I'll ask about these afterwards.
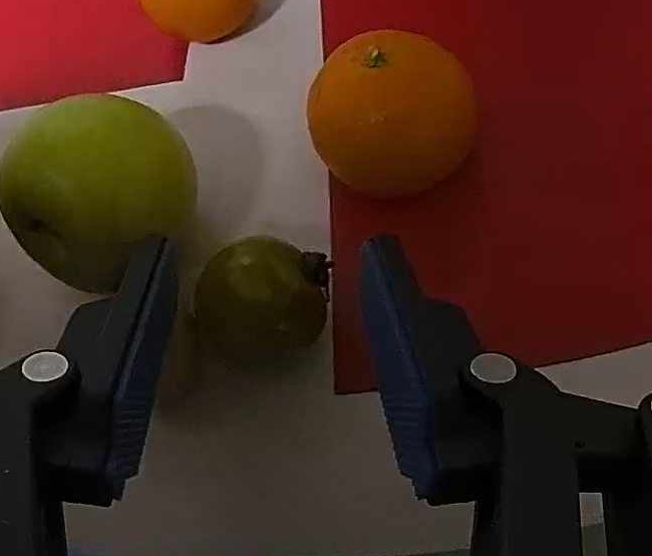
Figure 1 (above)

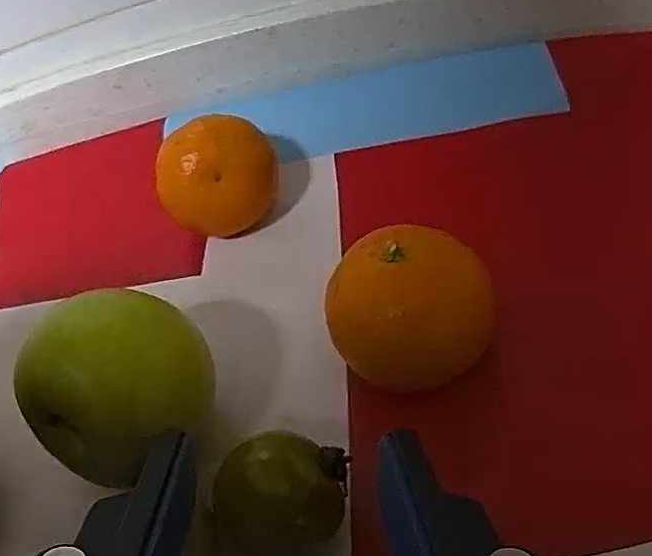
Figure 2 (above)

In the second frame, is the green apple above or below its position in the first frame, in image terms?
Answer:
below
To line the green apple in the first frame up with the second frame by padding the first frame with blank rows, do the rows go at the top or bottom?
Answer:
top
